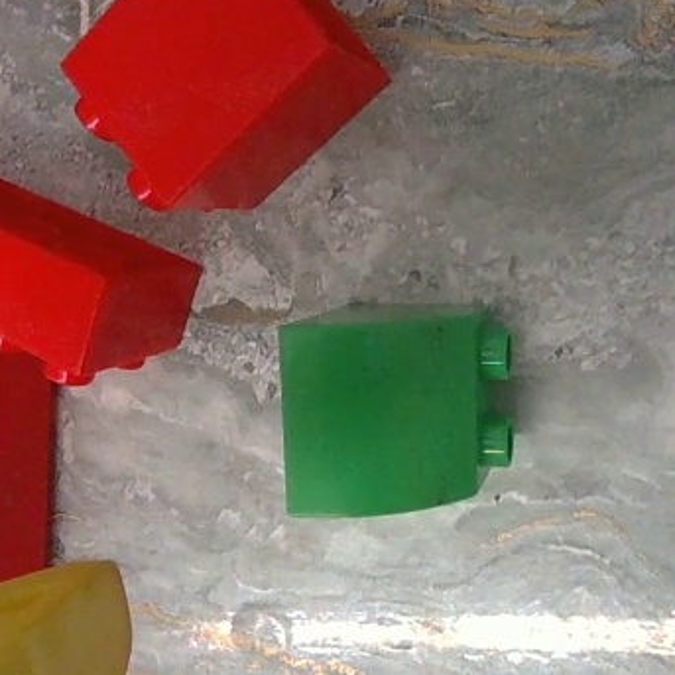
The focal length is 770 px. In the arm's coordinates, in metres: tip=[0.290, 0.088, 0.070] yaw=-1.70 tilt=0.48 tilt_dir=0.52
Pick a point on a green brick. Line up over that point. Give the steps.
Green brick: pixel (384, 412)
Going straight down, the gripper lands at: (471, 500)
Offset right in the picture ≈ -0.011 m
Offset up in the picture ≈ 0.017 m
Picture right, in the arm's axes = (cos(yaw), sin(yaw)) = (cos(-1.70), sin(-1.70)) = (-0.129, -0.992)
Picture up, in the arm's axes = (-sin(yaw), cos(yaw)) = (0.992, -0.129)
Move = offset right × picture right + offset up × picture up = -0.011 × (-0.129, -0.992) + 0.017 × (0.992, -0.129) = (0.018, 0.009) m
New position = tip + move = (0.290, 0.088) + (0.018, 0.009) = (0.308, 0.097) m
Distance to move = √(0.018² + 0.009²) = 0.02012 m
Lined up already (within 0.02 m)? 0.02012 ≥ 0.02, so no
